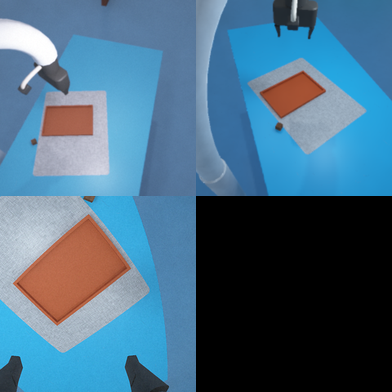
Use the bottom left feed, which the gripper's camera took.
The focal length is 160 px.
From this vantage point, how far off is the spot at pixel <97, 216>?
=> 0.365 m
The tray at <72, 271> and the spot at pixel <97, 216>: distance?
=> 0.152 m
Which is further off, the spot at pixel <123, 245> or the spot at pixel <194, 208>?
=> the spot at pixel <194, 208>
